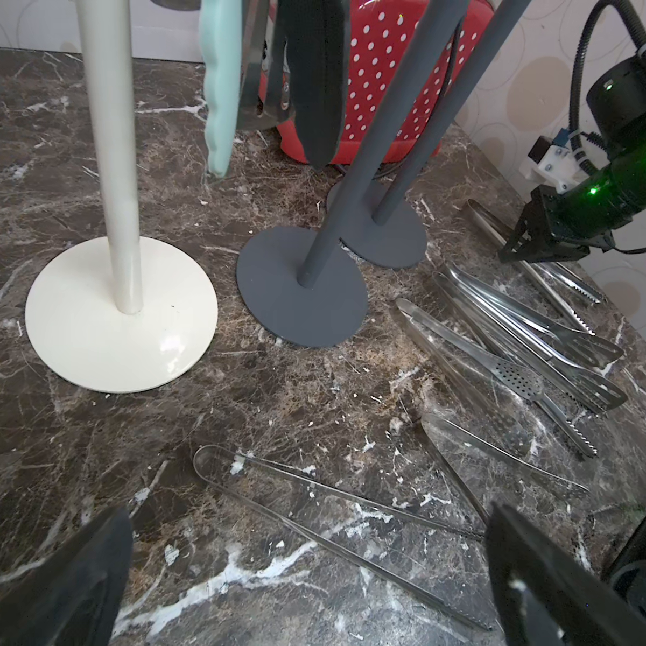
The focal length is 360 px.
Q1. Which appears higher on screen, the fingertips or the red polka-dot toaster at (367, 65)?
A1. the red polka-dot toaster at (367, 65)

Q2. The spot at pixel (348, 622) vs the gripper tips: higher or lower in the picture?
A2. lower

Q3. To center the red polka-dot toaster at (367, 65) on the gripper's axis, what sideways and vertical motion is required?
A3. 64 mm right / 142 mm up

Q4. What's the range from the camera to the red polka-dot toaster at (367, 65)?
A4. 382 mm

